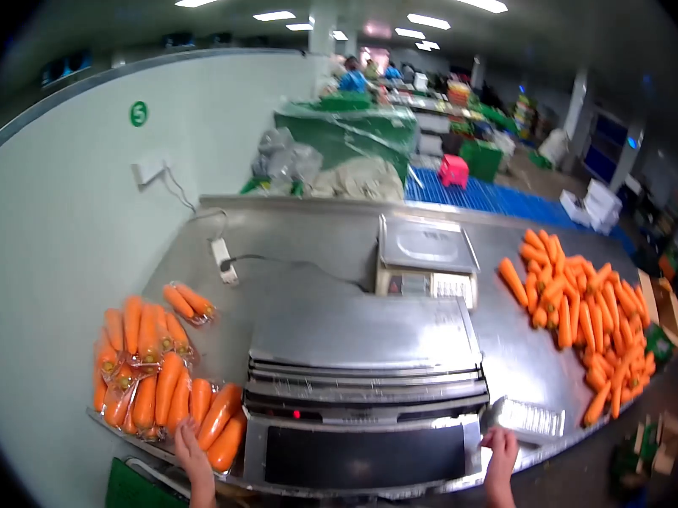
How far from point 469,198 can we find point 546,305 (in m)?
2.18

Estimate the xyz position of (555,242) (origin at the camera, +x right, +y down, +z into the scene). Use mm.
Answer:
(1066, -59, 961)

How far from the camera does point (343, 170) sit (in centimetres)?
193.2

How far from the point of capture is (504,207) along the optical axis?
8.443 feet

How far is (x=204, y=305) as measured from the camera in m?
0.71

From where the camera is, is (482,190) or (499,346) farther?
(482,190)

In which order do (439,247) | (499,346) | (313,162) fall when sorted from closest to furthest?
(499,346), (439,247), (313,162)

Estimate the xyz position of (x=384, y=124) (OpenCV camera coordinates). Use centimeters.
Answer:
(35.9, -104.3, 190.2)

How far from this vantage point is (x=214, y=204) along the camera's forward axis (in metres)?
1.11

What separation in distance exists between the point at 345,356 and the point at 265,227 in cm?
66.0

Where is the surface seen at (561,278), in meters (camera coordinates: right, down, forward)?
(0.895, 0.098, 0.765)

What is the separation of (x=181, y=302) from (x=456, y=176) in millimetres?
2807

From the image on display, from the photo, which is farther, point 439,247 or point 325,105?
point 325,105

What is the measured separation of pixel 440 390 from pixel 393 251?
49.1 cm

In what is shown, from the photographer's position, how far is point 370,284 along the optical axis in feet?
2.63

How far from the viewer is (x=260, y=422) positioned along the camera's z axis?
41.3 cm

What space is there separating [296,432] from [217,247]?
2.340 ft

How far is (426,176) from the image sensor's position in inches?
102.78

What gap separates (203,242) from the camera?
92.9 cm

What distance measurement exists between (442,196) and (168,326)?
100.84 inches

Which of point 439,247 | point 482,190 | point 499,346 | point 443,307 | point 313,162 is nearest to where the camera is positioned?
point 443,307

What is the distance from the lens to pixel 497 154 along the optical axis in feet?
9.77

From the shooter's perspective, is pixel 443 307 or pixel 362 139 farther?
pixel 362 139
